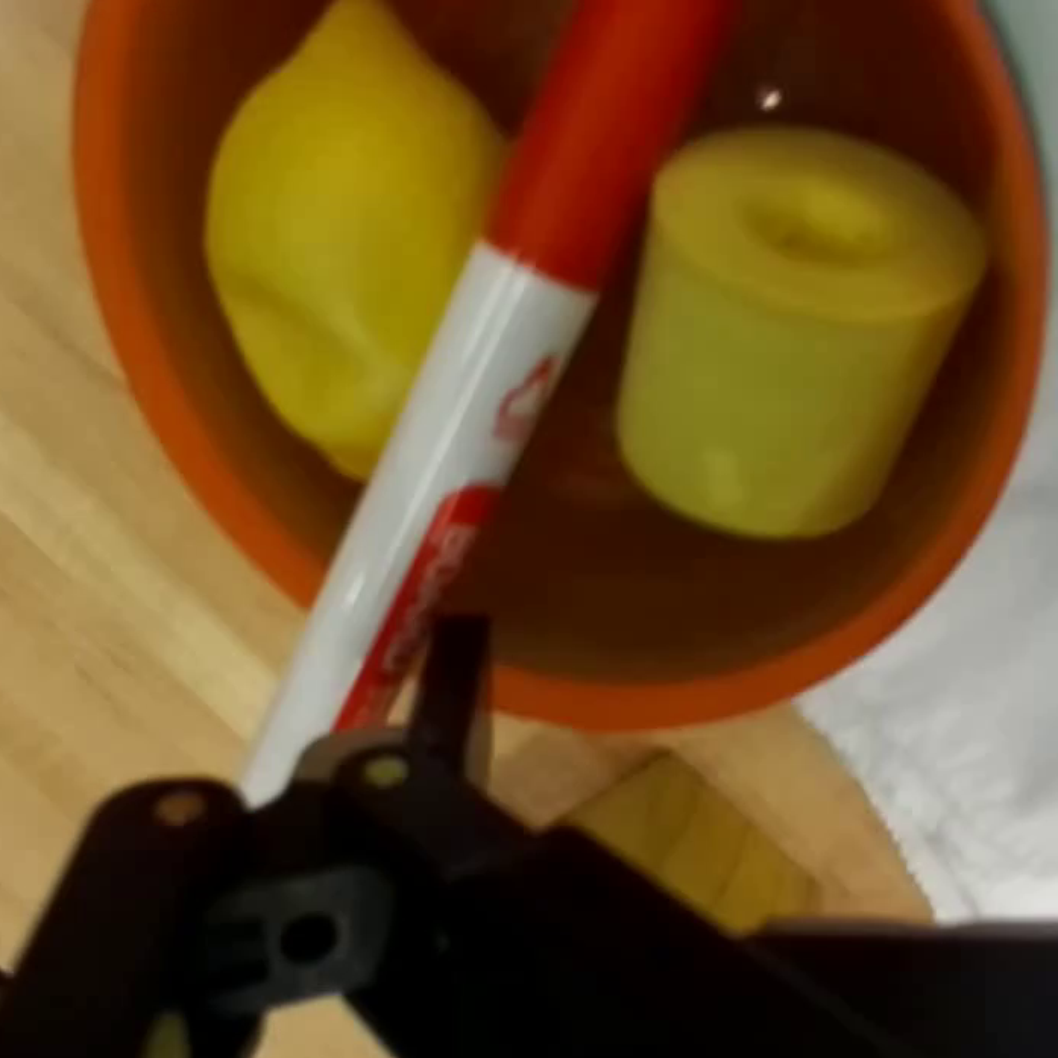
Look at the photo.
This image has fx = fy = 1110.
Operator: If this photo were flipped left-to-right, would the yellow cylinder at pixel (815, 260) appear to the right or left of the lemon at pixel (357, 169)?
Robot: Left.
Operator: Should a rope on the yellow cylinder at pixel (815, 260) be pulled rightwards to centre it in the frame?
Robot: No.
